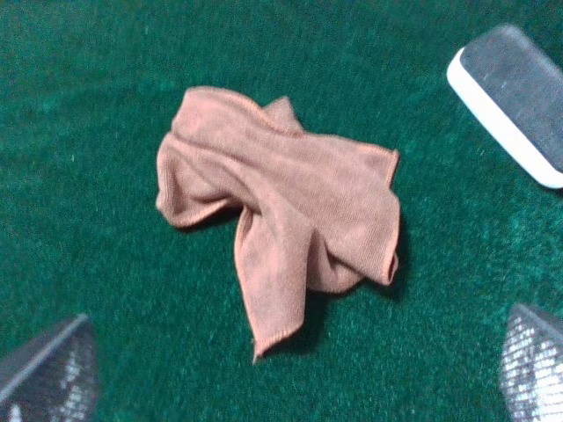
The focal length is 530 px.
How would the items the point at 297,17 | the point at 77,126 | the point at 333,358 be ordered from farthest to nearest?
the point at 297,17 → the point at 77,126 → the point at 333,358

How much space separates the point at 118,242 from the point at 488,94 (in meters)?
0.296

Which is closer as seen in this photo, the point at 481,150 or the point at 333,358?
the point at 333,358

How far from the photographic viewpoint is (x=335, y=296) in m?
0.378

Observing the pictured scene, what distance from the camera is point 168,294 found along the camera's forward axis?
37.3 cm

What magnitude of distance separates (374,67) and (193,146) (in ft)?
0.564

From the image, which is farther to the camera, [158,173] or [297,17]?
[297,17]

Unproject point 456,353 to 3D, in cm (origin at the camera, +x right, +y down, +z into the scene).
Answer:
(11.7, 9.7, 36.7)

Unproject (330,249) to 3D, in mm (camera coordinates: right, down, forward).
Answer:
(32, 26, 365)

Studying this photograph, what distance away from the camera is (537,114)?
401 mm

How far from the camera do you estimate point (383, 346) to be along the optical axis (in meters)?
0.366

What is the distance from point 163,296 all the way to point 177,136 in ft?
0.371

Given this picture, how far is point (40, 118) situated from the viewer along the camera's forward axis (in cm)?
41.6

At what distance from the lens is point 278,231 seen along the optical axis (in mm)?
345

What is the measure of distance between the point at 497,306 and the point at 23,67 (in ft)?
1.327

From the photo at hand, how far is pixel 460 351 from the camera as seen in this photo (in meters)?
0.368

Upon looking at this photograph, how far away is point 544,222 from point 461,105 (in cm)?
11.2

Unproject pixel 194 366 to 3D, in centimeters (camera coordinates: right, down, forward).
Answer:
(-5.9, 10.2, 35.6)

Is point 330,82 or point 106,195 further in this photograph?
point 330,82

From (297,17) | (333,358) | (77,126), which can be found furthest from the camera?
(297,17)

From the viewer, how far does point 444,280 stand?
385mm

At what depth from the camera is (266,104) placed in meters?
0.429

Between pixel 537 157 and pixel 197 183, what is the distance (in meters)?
0.250
